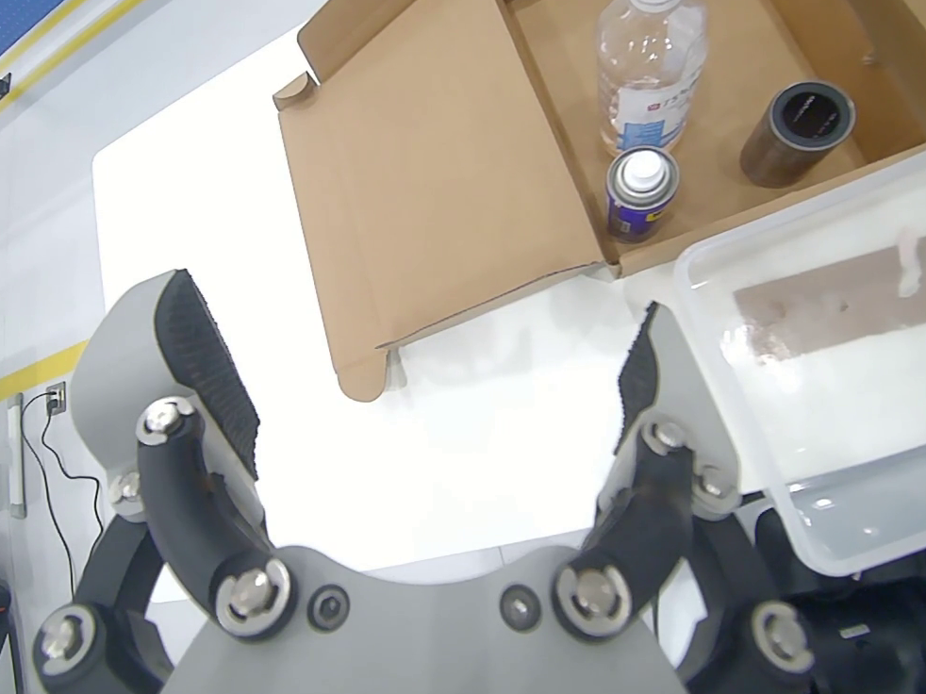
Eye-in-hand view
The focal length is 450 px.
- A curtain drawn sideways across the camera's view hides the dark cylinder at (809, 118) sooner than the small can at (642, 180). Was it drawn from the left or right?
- Right.
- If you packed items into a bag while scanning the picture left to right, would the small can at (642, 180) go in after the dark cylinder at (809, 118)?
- No.
